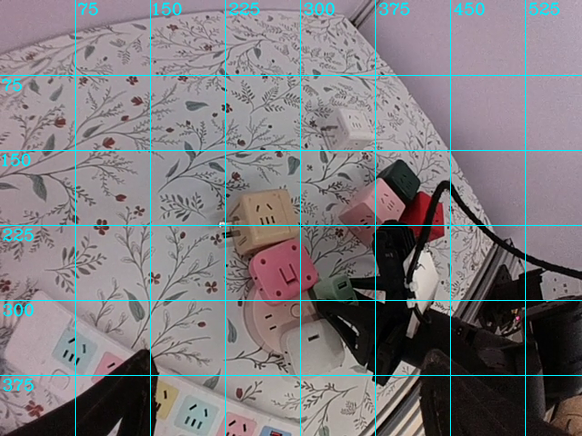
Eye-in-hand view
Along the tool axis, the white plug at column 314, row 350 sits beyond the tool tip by 15 cm.
